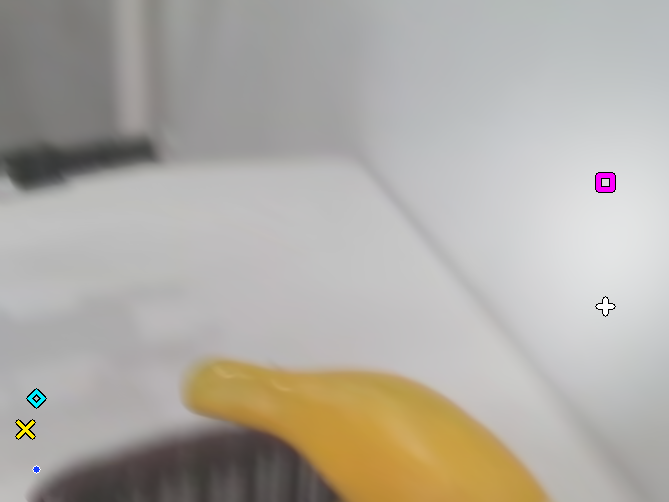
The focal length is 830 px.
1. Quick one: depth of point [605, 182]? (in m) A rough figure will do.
0.44
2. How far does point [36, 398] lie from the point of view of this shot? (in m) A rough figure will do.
0.44
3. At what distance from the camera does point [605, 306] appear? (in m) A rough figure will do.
0.45
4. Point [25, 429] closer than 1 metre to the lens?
yes
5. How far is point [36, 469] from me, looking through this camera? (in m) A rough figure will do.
0.40
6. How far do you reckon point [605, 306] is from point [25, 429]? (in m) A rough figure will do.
0.31
